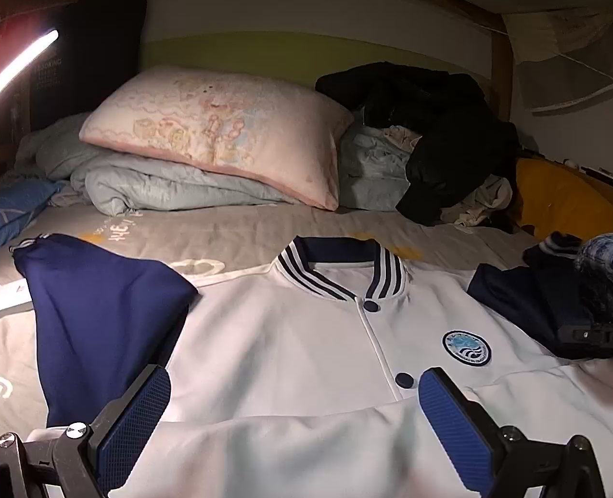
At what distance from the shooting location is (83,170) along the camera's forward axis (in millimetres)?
608

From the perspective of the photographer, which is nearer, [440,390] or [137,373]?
[440,390]

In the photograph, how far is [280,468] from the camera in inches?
5.24

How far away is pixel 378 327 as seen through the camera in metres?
0.297

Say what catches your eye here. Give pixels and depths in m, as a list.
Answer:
- jacket [294,346]: 0.263 m

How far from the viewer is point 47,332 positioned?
202 millimetres

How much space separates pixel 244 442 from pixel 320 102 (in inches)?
29.64

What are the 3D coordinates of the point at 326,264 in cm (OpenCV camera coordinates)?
(2.9, 2.3, 42.9)

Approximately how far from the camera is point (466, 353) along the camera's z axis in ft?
0.857

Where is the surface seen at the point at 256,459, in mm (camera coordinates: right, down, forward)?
(-27, 118, 135)

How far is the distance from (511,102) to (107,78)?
1.648 meters

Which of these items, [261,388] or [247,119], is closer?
[261,388]

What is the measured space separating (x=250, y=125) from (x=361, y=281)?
42.6 centimetres

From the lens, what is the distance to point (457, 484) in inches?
5.05

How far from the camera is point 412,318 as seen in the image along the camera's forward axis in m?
0.317

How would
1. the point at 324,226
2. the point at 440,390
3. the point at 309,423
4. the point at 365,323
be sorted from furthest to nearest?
1. the point at 324,226
2. the point at 365,323
3. the point at 309,423
4. the point at 440,390

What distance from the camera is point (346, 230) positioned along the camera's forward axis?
0.573m

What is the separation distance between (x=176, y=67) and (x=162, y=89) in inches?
5.75
